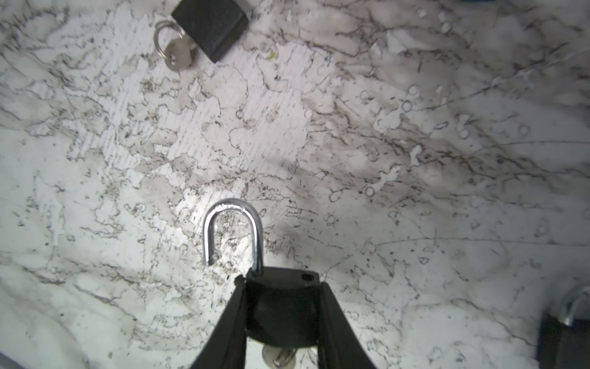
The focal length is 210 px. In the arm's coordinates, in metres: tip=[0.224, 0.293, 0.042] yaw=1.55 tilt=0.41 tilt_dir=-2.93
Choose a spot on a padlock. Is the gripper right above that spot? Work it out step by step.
Padlock: at (283, 309)
Spot straight below the gripper: (284, 294)
Offset right in the picture ≈ 0.001 m
Offset up in the picture ≈ 0.002 m
Picture right, in the arm's axes = (cos(yaw), sin(yaw)) = (cos(1.55), sin(1.55)) = (0.021, 1.000)
Picture up, in the arm's axes = (-sin(yaw), cos(yaw)) = (-1.000, 0.021)
Move = offset right · picture right + offset up · picture up = 0.001 · (0.021, 1.000) + 0.002 · (-1.000, 0.021) = (-0.002, 0.001) m
Target = tip + move = (0.224, 0.293) + (-0.002, 0.001) = (0.222, 0.294) m
Length of the move = √((-0.002)² + 0.001²) = 0.002 m
Lined up (within 0.02 m)? 0.002 < 0.02, so yes
